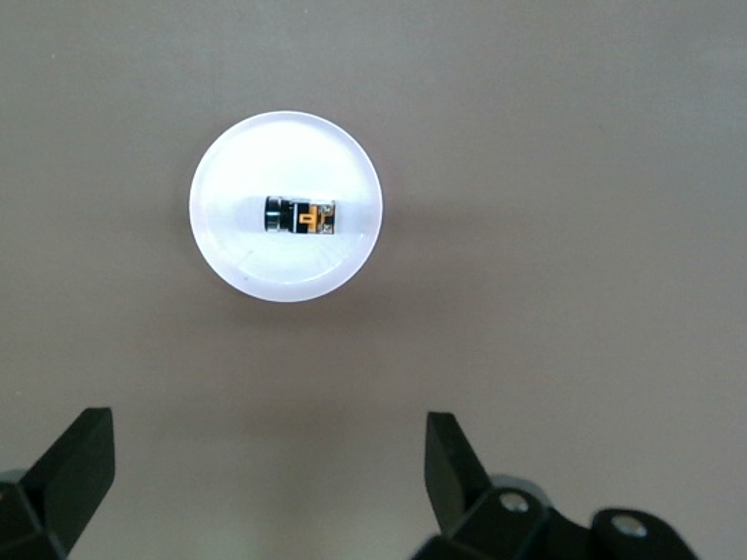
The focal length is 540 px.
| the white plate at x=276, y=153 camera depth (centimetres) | 51.4 |
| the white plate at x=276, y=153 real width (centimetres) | 18.4 |
